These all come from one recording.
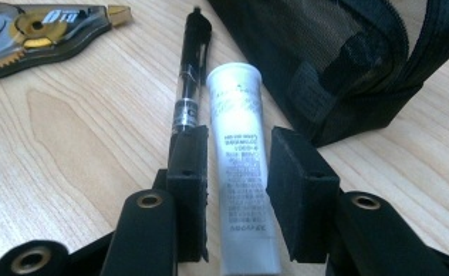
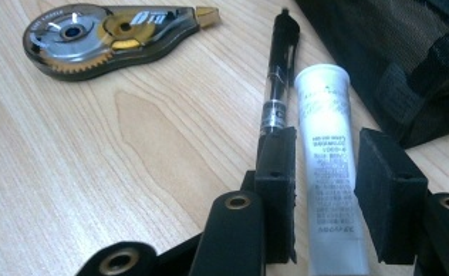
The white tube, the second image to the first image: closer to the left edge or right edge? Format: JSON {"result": "left edge"}
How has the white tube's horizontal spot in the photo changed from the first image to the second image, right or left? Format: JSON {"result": "right"}
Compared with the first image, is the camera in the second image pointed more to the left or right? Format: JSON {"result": "left"}
